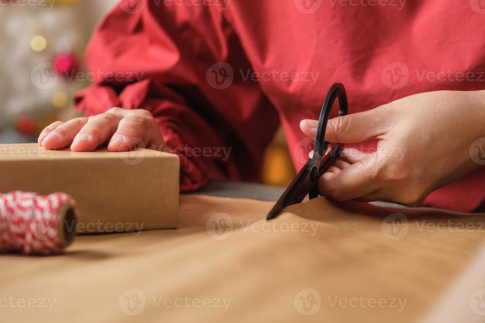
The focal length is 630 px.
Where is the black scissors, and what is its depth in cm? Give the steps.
Position in the image: (318, 157)
Endpoints: (272, 218), (344, 87)
Size in pixels = sqrt((344 - 272)^2 + (218 - 87)^2) = 149 px
Actual size: about 13.5 cm
Depth = focal length * actual size / size in pixels = 630 * 13.5 / 149 = 57.1 cm
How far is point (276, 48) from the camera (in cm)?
82.1
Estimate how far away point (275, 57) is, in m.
0.819
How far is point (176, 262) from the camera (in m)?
0.438
